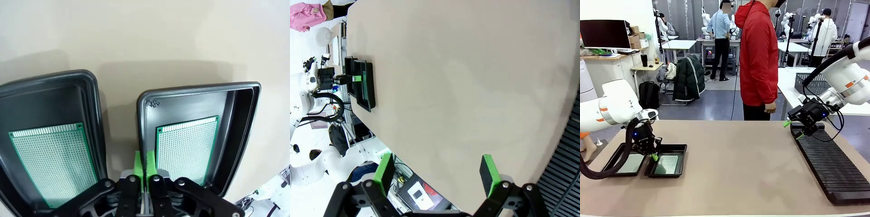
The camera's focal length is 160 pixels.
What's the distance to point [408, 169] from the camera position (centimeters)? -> 82.6 cm
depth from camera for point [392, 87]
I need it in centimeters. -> 45.3 cm
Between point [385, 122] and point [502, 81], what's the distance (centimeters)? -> 44.0 cm
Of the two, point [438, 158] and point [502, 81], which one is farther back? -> point [438, 158]
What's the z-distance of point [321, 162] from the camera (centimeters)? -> 67.1 cm
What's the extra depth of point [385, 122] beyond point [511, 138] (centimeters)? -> 32.5 cm
